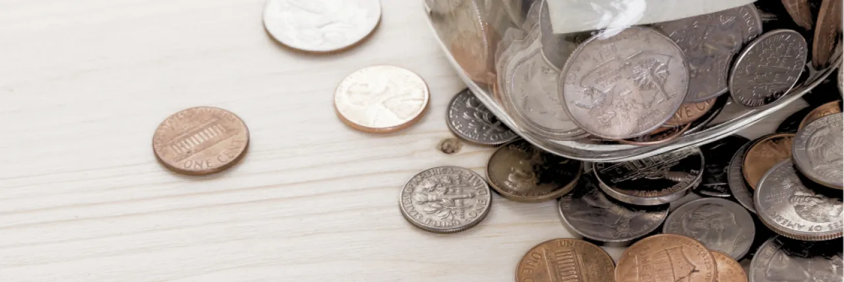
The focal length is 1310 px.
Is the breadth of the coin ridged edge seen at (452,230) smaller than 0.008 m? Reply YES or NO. NO
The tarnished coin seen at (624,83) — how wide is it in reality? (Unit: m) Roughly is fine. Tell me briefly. Best guess: 0.02 m.
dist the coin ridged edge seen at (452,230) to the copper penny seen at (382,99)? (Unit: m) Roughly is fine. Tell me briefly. Just about 0.04 m.
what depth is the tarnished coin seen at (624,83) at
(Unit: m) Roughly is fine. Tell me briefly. Depth: 0.23 m.
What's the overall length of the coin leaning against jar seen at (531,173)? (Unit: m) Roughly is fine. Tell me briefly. 0.02 m or so.
